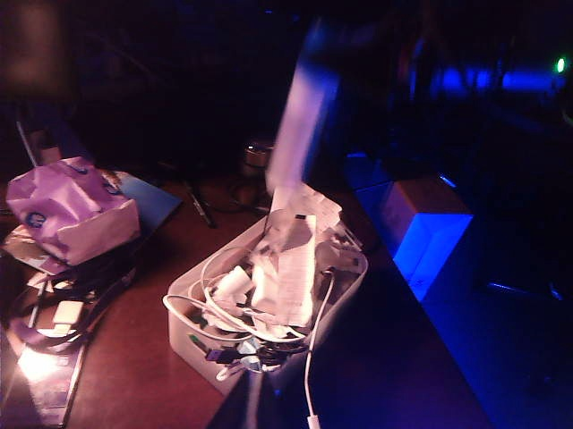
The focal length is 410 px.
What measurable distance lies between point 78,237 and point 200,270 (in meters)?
0.155

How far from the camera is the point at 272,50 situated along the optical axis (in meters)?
0.929

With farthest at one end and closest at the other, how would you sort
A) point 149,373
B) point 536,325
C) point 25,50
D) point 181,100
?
point 536,325, point 181,100, point 25,50, point 149,373

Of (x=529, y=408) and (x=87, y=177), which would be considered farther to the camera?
(x=529, y=408)

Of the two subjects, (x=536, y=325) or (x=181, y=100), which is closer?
(x=181, y=100)

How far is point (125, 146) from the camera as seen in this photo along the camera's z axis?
2.418 feet

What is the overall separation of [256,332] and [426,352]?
0.815ft

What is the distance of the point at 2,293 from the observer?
1.581 ft

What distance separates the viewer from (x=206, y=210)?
0.652 m

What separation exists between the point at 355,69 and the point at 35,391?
1.431ft

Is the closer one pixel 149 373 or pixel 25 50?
pixel 149 373

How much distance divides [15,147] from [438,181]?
75.7cm

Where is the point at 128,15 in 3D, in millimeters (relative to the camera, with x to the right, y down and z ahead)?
(-338, -409, 834)

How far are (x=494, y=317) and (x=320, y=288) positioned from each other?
4.623ft

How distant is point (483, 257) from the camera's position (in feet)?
6.067

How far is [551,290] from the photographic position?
151.0cm

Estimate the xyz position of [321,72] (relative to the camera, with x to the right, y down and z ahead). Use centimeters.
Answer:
(2.3, -12.0, 34.0)

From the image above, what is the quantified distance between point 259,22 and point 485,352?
1.346m

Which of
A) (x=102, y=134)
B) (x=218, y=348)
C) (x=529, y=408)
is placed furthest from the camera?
(x=529, y=408)

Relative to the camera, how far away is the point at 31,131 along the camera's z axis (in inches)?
23.53

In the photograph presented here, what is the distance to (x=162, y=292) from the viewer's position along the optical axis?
0.529 m

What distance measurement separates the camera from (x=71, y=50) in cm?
54.2

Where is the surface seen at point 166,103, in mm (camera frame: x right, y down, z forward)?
(-275, -242, 877)
